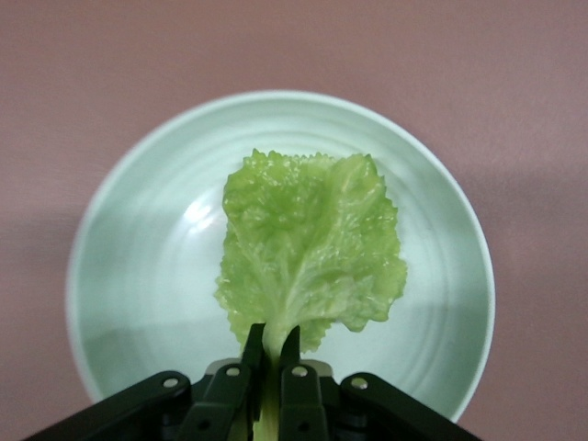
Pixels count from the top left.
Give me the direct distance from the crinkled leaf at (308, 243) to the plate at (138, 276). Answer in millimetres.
Estimated: 93 millimetres.
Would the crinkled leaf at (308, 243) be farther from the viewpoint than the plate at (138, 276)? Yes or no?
no
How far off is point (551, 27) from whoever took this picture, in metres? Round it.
0.18 metres from the camera.
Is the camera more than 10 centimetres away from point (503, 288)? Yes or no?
yes
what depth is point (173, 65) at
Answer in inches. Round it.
Estimated at 7 inches.
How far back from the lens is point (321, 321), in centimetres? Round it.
Somewhere near 15 centimetres.
